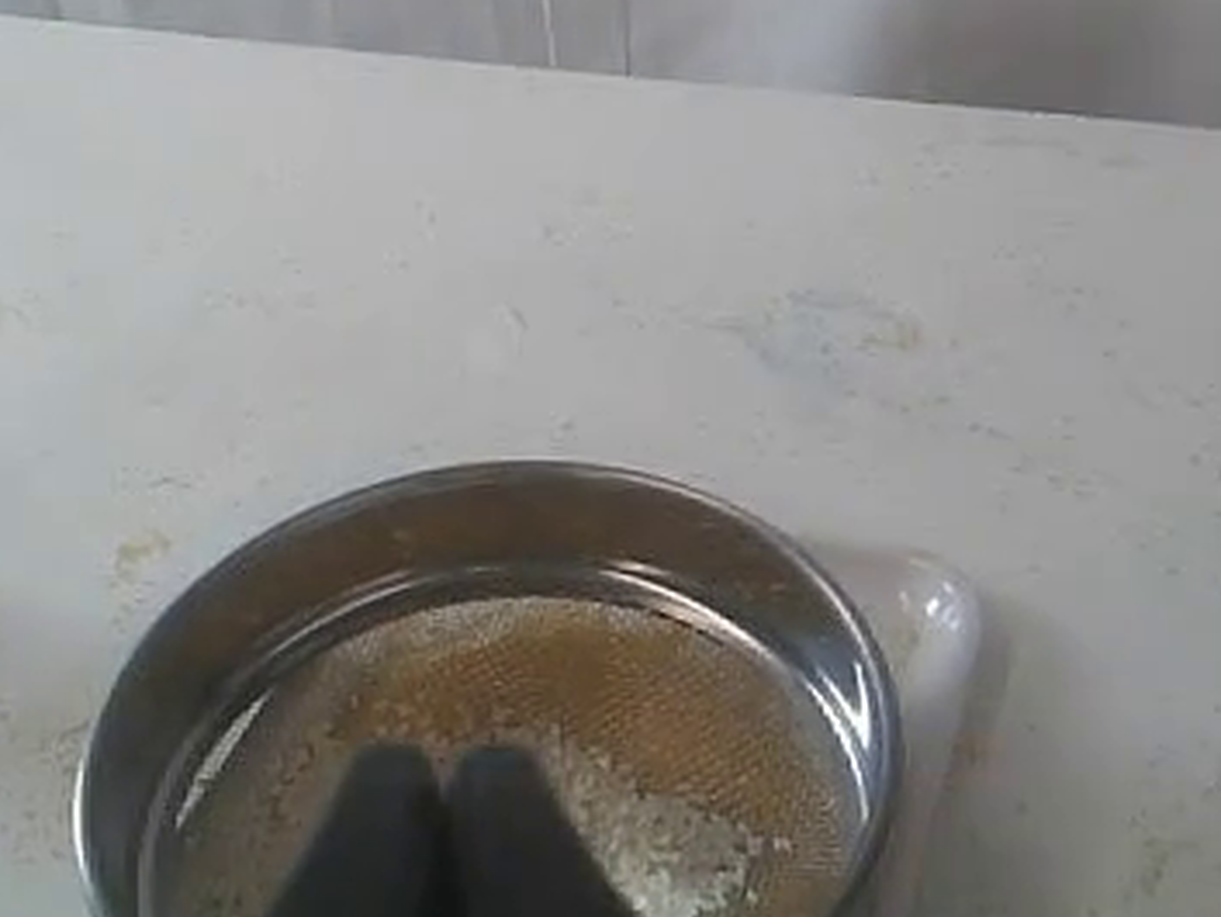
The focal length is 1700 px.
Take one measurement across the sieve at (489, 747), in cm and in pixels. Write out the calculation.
True size ≈ 20.7 cm
Edge pixels: (94, 729), (895, 766)
Apparent size = √((895 − 94)² + (766 − 729)²) = 802 px
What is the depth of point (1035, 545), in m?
0.529
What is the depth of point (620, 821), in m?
0.464
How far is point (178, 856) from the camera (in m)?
0.475
